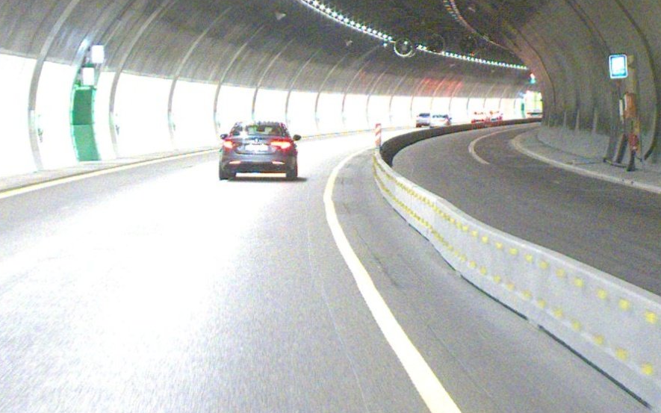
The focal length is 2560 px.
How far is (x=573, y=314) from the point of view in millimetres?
17837

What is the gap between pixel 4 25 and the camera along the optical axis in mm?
56648

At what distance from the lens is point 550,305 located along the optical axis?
19.3 metres

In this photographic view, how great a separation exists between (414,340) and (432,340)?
0.21 metres

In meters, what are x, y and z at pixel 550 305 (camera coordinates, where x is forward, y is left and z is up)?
(19.32, -1.65, -0.73)

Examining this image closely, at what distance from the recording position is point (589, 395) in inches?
562

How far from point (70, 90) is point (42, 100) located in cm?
595

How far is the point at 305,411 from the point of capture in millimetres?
13254

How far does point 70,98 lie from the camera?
7262 cm

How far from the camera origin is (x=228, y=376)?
15.1 meters

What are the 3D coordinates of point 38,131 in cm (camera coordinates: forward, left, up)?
(6602, 756, 195)

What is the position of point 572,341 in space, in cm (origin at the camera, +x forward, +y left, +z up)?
(1780, -167, -93)

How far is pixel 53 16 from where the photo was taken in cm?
6399

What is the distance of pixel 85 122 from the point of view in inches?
3002
